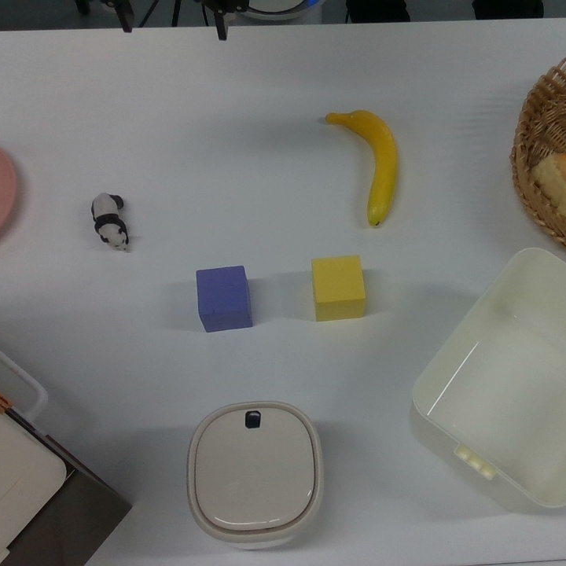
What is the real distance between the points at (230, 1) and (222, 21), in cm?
3.6
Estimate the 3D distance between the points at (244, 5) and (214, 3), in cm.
2.7
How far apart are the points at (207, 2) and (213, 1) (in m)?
0.006
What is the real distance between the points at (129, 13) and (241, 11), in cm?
11.8
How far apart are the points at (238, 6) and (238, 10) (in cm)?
0.5
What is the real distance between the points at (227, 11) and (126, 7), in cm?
10.0
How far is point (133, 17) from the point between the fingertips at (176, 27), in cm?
4.3
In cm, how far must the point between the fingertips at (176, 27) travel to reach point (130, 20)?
4.3
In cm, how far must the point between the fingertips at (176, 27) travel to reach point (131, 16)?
4.3
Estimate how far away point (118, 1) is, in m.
0.639
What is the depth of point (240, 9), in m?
0.632
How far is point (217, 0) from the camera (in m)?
0.629
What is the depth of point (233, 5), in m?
0.630
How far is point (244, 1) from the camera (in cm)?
62.8
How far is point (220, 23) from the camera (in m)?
0.655
